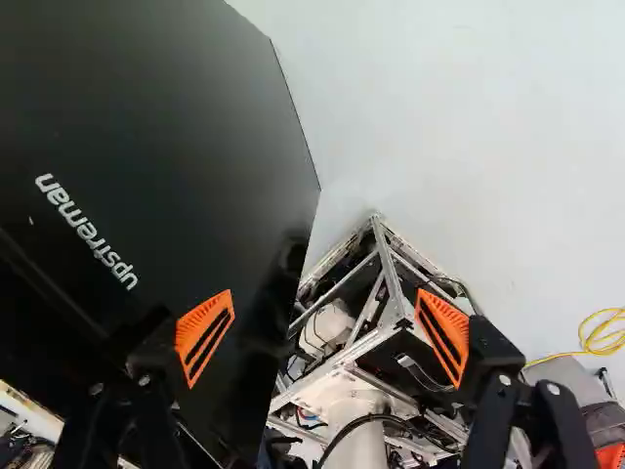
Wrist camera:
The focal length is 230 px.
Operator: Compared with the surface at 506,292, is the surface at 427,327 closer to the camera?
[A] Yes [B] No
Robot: A
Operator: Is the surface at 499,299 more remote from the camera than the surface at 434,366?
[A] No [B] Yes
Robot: B
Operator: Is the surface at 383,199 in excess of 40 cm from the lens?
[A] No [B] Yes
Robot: B
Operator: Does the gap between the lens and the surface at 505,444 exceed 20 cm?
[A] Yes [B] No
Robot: B
